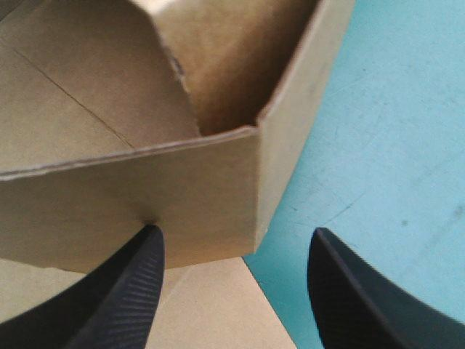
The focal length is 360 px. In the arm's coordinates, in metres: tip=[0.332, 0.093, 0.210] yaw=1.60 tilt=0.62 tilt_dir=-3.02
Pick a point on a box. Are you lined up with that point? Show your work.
Box: at (163, 113)
Where the gripper would land if lowered vertically: (243, 251)
Gap right in the image ≈ -0.065 m
Gap up in the image ≈ 0.105 m
Image right, in the arm's axes = (cos(yaw), sin(yaw)) = (cos(1.60), sin(1.60)) = (-0.029, 1.000)
Image up, in the arm's axes = (-sin(yaw), cos(yaw)) = (-1.000, -0.029)
Move = gap right · image right + gap up · image up = -0.065 · (-0.029, 1.000) + 0.105 · (-1.000, -0.029) = (-0.103, -0.068) m
Target = tip + move = (0.332, 0.093) + (-0.103, -0.068) = (0.229, 0.025) m
Distance to move = √((-0.103)² + (-0.068)²) = 0.123 m
Lined up (within 0.02 m)? 0.123 ≥ 0.02, so no
